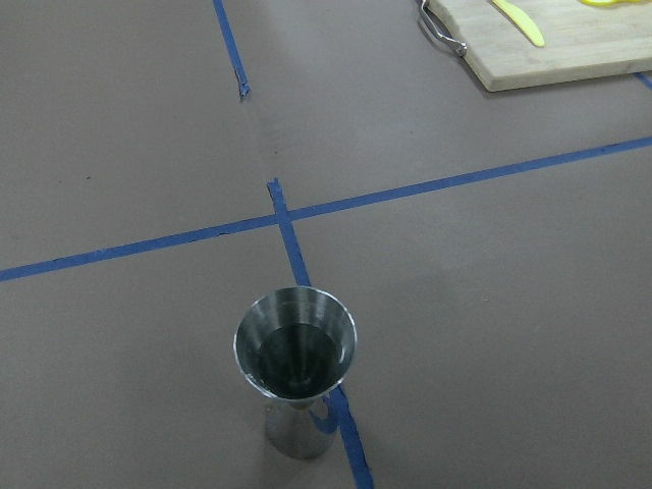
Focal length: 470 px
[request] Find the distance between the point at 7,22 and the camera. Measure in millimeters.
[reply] 514 millimetres
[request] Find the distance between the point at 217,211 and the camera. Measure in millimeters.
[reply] 369 millimetres
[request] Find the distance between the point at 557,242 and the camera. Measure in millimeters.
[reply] 360 millimetres
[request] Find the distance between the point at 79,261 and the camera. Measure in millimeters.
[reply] 339 millimetres
